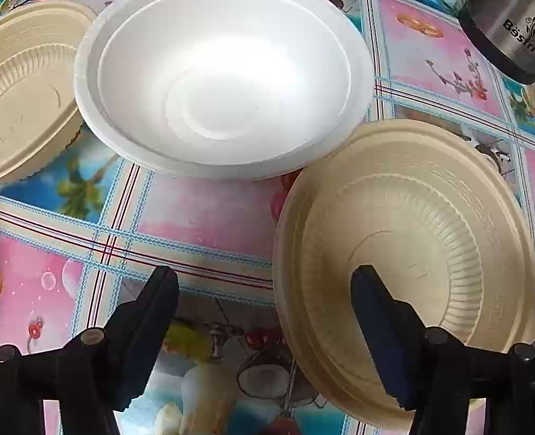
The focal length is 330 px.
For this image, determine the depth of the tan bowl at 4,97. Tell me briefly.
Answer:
Somewhere near 17.7cm.
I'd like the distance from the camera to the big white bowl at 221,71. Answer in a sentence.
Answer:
Its depth is about 19.9cm.
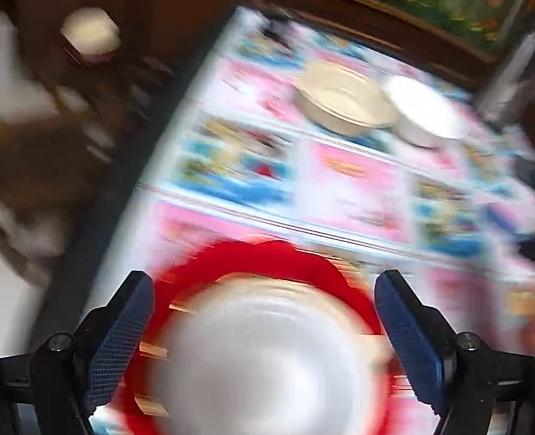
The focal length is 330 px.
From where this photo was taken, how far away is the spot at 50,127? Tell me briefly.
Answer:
65.6cm, roughly.
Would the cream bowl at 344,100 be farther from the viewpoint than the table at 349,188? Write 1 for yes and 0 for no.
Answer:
1
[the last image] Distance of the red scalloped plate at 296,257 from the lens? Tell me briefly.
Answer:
About 25.7cm.
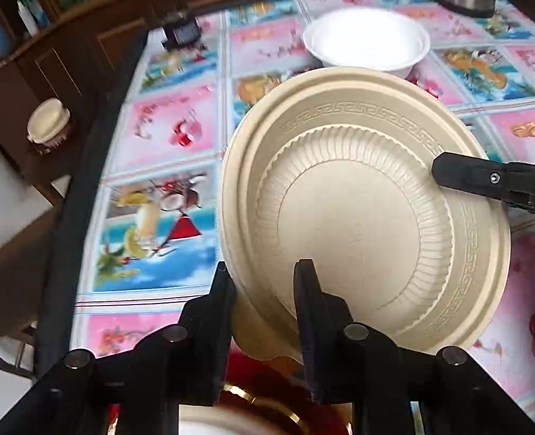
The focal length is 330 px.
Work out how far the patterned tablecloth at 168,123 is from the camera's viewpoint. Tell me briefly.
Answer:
38.5cm or so.
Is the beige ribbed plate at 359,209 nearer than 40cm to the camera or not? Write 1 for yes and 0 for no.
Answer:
1
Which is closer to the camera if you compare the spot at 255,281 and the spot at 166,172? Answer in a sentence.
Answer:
I'd say the spot at 255,281.
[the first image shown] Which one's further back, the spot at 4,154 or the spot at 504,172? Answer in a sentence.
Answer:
The spot at 504,172 is deeper.
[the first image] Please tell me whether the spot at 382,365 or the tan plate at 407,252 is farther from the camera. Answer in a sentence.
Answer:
The tan plate at 407,252 sits farther back.
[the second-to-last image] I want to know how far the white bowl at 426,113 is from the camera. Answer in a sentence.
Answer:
The white bowl at 426,113 sits about 50.7cm away.
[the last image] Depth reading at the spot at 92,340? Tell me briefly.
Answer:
About 24.9cm from the camera.
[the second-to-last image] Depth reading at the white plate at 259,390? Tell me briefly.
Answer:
Somewhere near 21.8cm.
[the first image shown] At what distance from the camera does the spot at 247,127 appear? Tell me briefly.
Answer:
19.2cm from the camera.
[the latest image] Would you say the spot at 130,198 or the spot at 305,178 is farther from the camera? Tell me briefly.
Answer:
Looks like the spot at 130,198.
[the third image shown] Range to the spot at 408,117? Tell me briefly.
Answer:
About 16.2cm from the camera.
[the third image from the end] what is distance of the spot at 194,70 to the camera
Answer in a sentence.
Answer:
The depth is 19.7cm.
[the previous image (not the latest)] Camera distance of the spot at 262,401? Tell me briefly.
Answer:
About 21.3cm.
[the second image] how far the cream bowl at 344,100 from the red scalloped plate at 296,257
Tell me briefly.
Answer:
Just about 33.5cm.
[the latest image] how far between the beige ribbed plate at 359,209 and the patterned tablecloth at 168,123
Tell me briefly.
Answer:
~29.7cm
